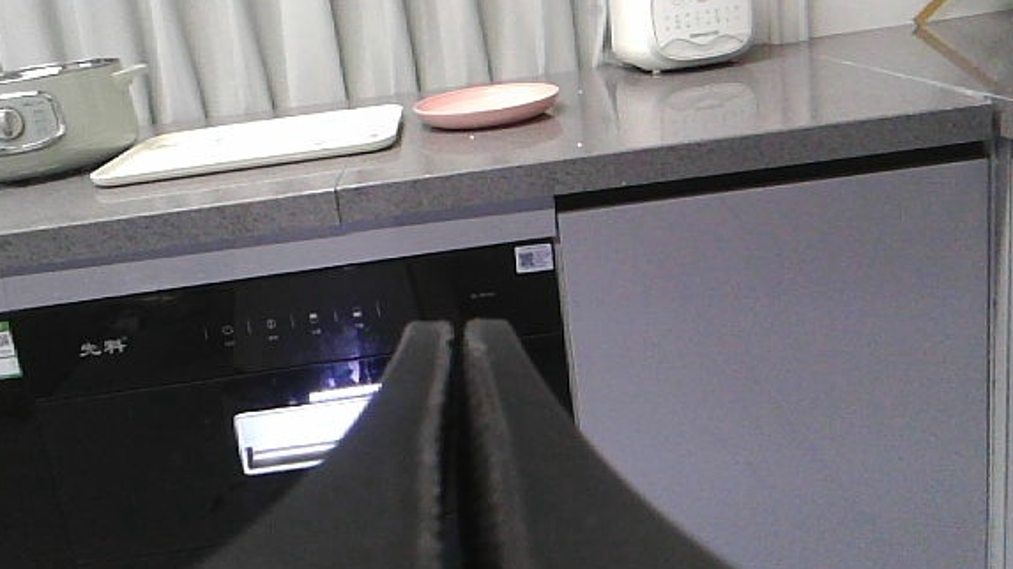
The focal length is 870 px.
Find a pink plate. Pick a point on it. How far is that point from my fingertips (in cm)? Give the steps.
Where the fingertips would meet: at (459, 386), depth ≈ 12.0 cm
Pink plate: at (524, 105), depth ≈ 110.1 cm
Ahead = object depth − fingertip depth = 110.1 − 12.0 = 98.1 cm
Right of the fingertips ≈ 8.2 cm
Down from the fingertips ≈ -11.0 cm
Total distance = √(ahead² + right² + down²) = √(98.1² + 8.2² + (-11.0)²) = 99.1 cm
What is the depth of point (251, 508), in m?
1.021
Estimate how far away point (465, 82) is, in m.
1.544
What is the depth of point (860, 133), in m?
0.911
